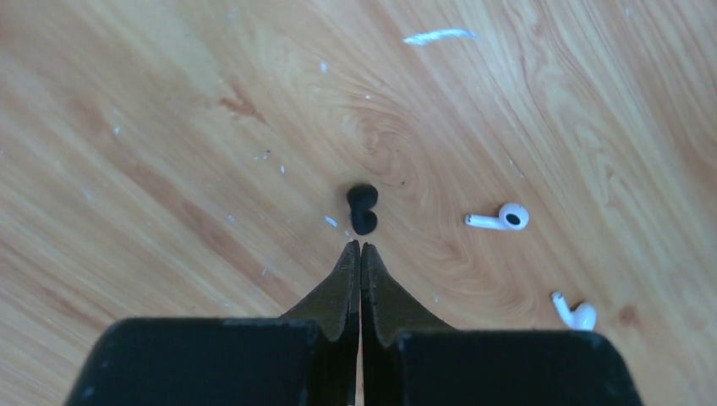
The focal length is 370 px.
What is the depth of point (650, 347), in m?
0.242
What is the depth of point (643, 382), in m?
0.254
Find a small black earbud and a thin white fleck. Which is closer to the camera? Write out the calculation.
Small black earbud: at (362, 196), depth ≈ 19.2 cm
Thin white fleck: at (422, 38), depth ≈ 16.8 cm
Depths: 16.8 < 19.2
Closer to the camera: thin white fleck
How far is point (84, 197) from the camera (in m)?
0.191
